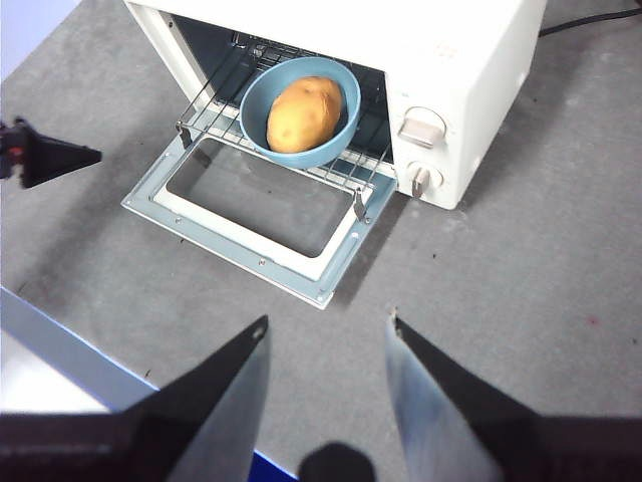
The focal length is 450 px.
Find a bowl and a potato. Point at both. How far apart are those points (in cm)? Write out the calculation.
Bowl: at (263, 95), depth ≈ 44.2 cm
Potato: at (303, 112), depth ≈ 39.9 cm
Difference in the image plane ≈ 5.1 cm
Depth difference = 44.2 - 39.9 = 4.3 cm
Total distance = √(difference in the image plane² + depth difference²) = √(5.1² + 4.3²) = 6.7 cm
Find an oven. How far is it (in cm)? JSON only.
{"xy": [441, 41], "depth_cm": 34.2}
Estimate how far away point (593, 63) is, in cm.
56.4
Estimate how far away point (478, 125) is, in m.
0.403
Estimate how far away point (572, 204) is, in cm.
48.5
